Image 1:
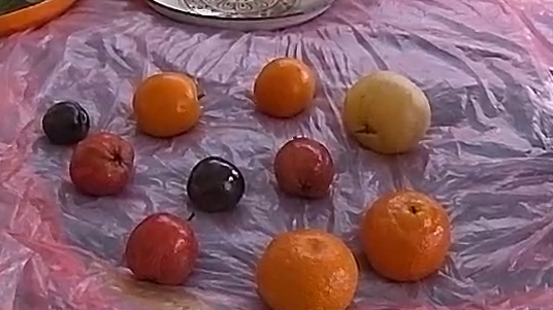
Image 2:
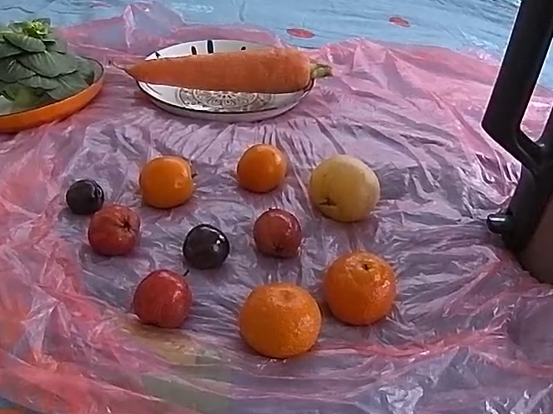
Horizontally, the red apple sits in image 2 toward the left.
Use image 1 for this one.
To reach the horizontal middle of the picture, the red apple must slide right.
